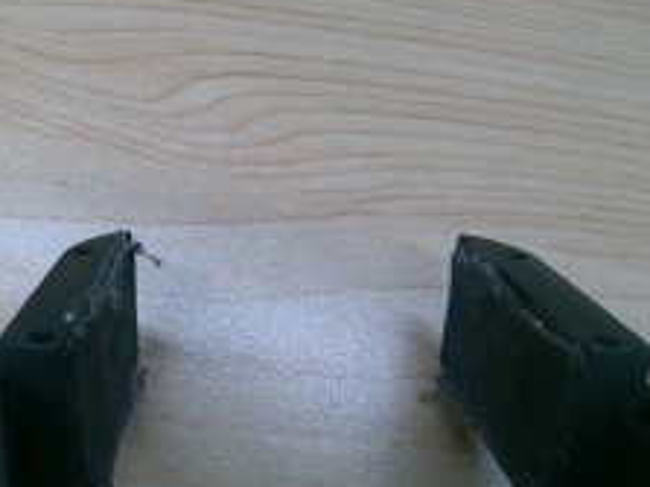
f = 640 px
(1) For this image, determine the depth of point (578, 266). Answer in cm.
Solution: It's about 12.5 cm away.
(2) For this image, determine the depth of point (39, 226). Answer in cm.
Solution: It's about 11.5 cm away.
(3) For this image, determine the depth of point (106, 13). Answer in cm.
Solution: It's about 14.6 cm away.
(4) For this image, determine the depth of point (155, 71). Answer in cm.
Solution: It's about 13.8 cm away.
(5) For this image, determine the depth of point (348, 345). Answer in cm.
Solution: It's about 11.1 cm away.
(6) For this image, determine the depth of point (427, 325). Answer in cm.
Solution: It's about 11.5 cm away.
